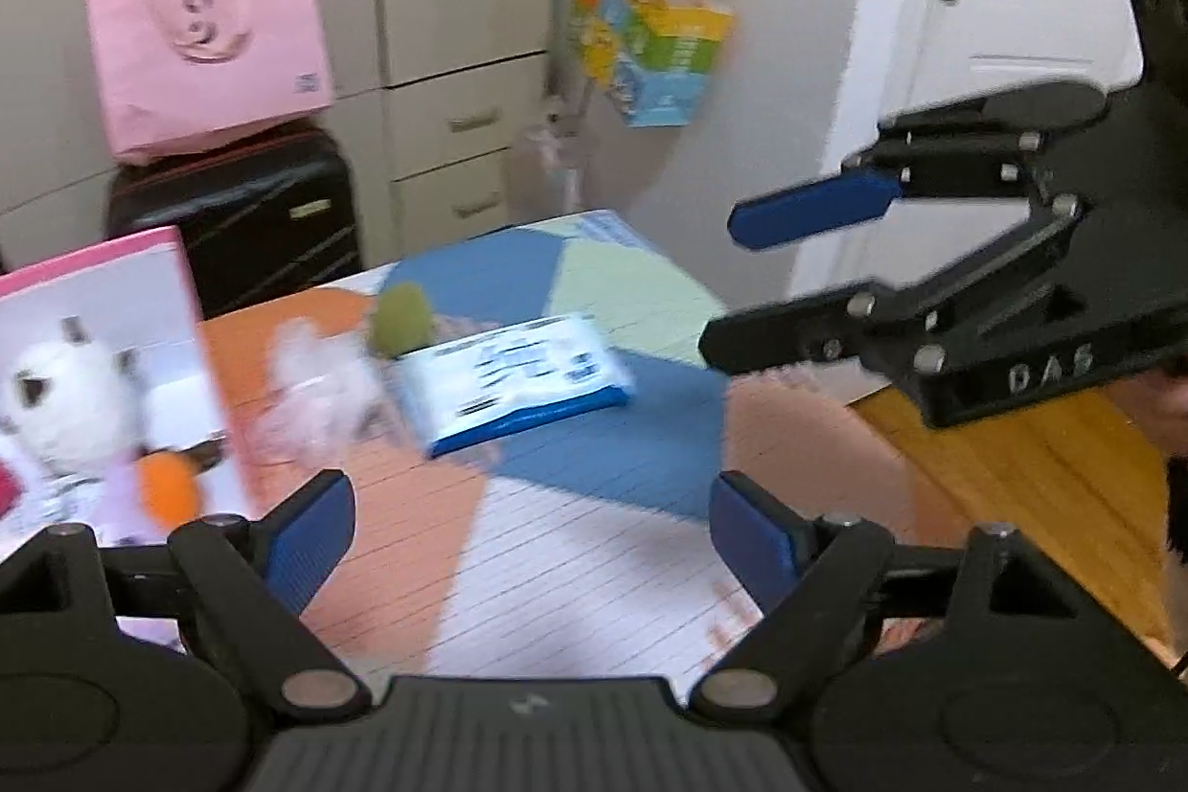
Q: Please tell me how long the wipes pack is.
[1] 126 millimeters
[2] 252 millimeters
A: 1
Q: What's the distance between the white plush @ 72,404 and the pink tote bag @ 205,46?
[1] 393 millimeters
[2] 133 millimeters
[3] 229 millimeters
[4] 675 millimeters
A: 4
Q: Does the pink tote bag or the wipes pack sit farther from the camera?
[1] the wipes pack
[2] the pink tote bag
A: 2
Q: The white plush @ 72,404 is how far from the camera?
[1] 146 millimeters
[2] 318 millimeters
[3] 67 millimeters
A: 2
